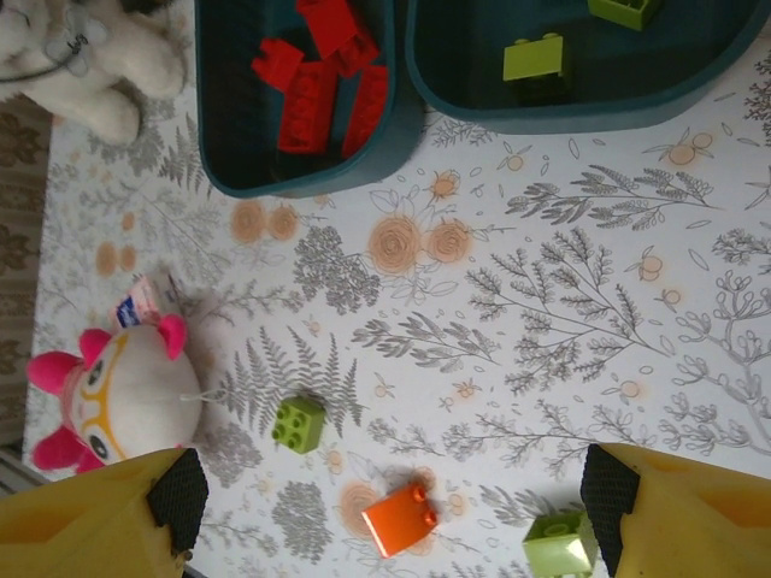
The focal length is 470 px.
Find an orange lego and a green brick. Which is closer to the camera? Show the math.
Orange lego: at (400, 520), depth ≈ 29.7 cm
Green brick: at (298, 426), depth ≈ 34.4 cm
Depths: 29.7 < 34.4
Answer: orange lego
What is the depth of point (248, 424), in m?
0.399
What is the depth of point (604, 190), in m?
0.268
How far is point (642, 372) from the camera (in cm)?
25.6
